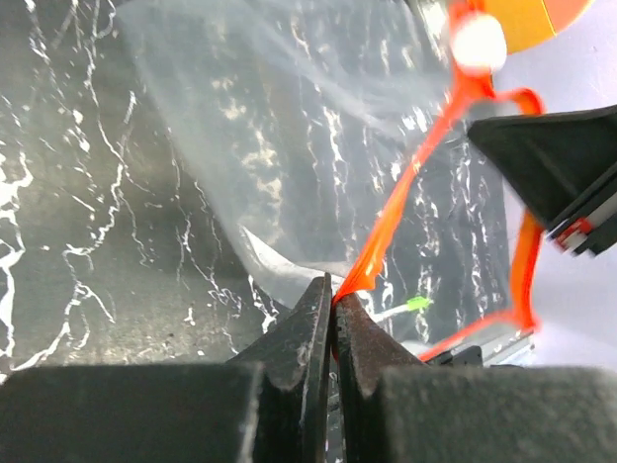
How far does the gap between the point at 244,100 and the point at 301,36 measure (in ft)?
0.374

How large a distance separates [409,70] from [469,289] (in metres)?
0.346

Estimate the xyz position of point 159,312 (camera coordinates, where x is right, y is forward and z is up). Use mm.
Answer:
(-125, 369, -68)

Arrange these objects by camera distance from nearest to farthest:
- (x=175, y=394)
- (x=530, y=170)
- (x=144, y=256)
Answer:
1. (x=175, y=394)
2. (x=530, y=170)
3. (x=144, y=256)

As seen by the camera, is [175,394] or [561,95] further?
[561,95]

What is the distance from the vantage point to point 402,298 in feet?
1.849

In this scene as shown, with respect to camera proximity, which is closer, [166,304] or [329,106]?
[166,304]

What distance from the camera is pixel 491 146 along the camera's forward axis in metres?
0.241

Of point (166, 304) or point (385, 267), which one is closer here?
point (166, 304)

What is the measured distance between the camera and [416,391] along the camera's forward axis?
32 mm

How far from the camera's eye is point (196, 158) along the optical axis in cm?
39.4

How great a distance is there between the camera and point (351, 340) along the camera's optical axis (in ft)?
0.293

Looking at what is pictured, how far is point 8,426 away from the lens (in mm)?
33

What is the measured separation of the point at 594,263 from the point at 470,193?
244mm

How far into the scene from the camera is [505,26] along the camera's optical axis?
0.509 metres

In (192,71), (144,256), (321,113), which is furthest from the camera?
(321,113)

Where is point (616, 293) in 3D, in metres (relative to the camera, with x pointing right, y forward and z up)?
(0.503, 0.657, -0.101)

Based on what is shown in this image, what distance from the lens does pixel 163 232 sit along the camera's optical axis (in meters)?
0.374

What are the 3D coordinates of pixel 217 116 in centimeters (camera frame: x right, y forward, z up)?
(-8.5, 40.8, 10.8)

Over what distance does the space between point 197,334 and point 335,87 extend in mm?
316

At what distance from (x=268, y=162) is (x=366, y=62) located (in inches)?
8.26

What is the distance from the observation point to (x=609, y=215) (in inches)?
7.39

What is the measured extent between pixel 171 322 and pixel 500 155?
29.2 cm
